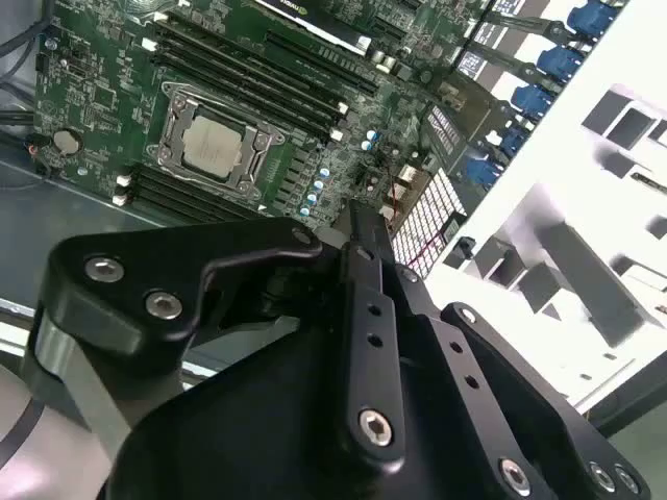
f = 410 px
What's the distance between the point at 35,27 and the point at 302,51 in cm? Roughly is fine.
About 18 cm, straight-line.

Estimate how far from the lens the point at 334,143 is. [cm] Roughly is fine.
About 33 cm from the camera.

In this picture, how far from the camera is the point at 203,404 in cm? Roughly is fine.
Its depth is about 6 cm.

